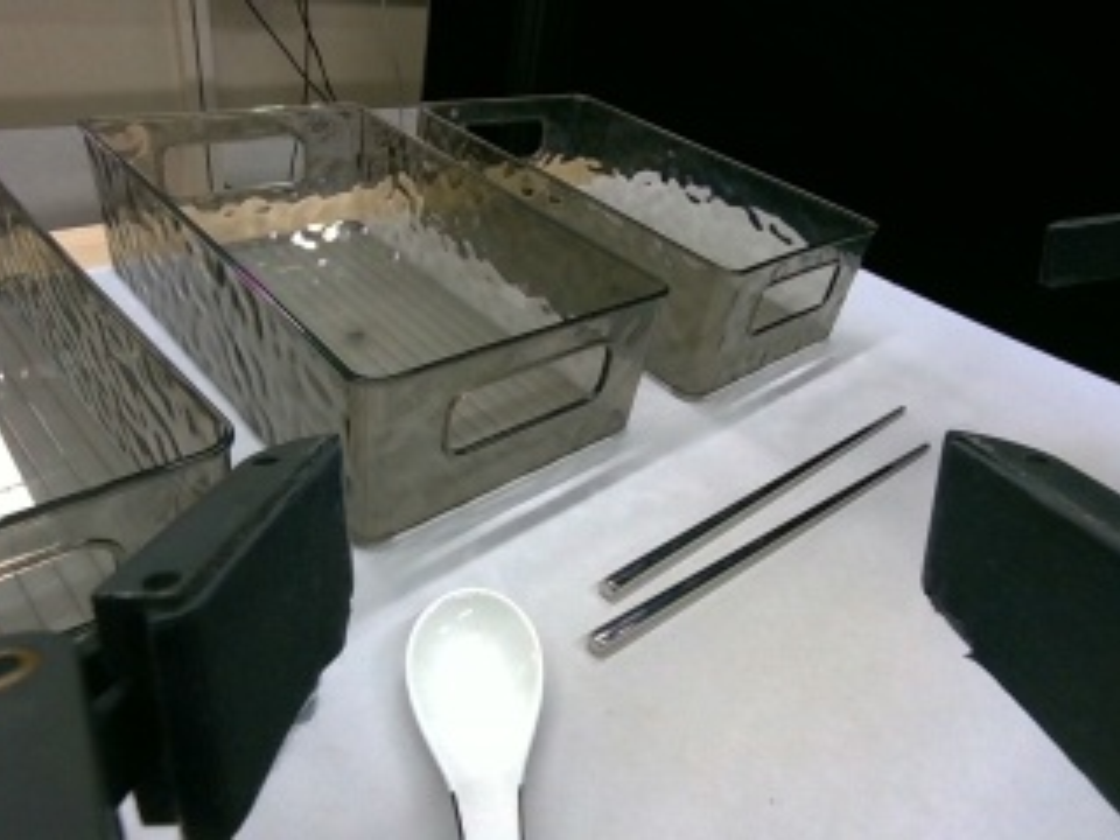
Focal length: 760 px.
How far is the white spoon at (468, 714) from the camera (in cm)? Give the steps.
Real size ≈ 3.5 cm
Edge pixels: (418, 714), (537, 714)
Size in pixels = 537 − 418 = 119 px
Depth = focal length × real size / size in pixels = 760 × 3.5 / 119 = 22.4 cm
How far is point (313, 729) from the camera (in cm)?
22.1
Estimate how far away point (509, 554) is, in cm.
29.1
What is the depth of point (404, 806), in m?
0.209
